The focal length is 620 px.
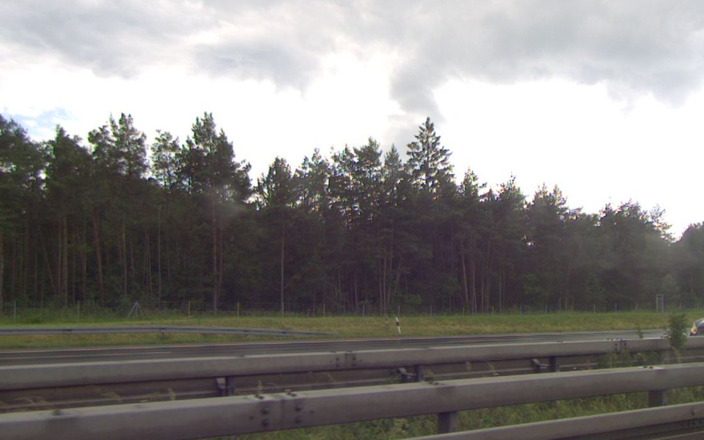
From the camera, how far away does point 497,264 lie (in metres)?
62.2

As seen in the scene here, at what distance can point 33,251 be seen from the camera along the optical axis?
4633 cm

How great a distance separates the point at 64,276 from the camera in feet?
140

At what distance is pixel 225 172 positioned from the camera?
50.4 metres

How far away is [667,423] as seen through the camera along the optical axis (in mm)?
4133

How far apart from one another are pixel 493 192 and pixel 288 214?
75.8ft

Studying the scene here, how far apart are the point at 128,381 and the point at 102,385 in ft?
0.71

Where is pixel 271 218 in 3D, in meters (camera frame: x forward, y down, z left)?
(50.01, -0.09, 6.38)

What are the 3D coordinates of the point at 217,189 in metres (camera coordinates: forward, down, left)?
(53.22, -2.43, 11.28)

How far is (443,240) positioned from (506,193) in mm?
8741

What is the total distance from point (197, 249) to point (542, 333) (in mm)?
44217

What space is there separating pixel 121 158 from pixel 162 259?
38.1 ft

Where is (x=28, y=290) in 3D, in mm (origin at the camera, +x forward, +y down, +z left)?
(45679, 4918, 23534)

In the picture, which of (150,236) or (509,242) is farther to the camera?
(509,242)

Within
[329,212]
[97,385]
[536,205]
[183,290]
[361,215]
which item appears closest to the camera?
[97,385]

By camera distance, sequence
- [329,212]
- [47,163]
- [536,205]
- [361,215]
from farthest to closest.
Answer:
[536,205], [361,215], [329,212], [47,163]

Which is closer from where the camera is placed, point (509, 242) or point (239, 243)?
point (239, 243)

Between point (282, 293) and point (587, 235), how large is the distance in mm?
35998

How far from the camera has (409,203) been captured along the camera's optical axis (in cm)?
5925

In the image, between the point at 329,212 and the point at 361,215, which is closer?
the point at 329,212

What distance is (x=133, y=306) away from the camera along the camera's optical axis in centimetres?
4419

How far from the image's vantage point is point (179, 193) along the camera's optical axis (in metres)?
53.0

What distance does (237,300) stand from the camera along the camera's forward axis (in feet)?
163
